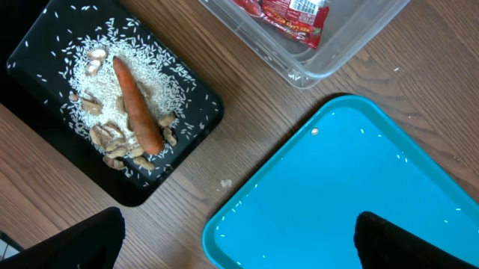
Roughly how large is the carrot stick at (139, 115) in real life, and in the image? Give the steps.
Real size ≈ 13.2 cm
Opposite edges: (113, 59), (157, 153)
Size in the image = √((157 - 113)² + (153 - 59)²) = 104 px
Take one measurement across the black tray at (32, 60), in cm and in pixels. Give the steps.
Real size ≈ 19.2 cm
Opposite edges: (42, 136), (143, 26)
Size in the image = √((143 - 42)² + (136 - 26)²) = 149 px
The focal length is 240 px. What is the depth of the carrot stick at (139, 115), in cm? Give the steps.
Depth = focal length × real size / size in the image = 240 × 13.2 / 104 = 30.5 cm
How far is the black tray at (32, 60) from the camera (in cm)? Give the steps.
Depth = focal length × real size / size in the image = 240 × 19.2 / 149 = 30.9 cm
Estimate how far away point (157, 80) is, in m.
0.310
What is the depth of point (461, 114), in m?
0.307
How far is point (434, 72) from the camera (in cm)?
30.0
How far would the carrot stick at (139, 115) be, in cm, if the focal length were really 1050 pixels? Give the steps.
Depth = focal length × real size / size in the image = 1050 × 13.2 / 104 = 133.3 cm
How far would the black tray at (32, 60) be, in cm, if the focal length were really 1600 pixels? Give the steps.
Depth = focal length × real size / size in the image = 1600 × 19.2 / 149 = 206.2 cm
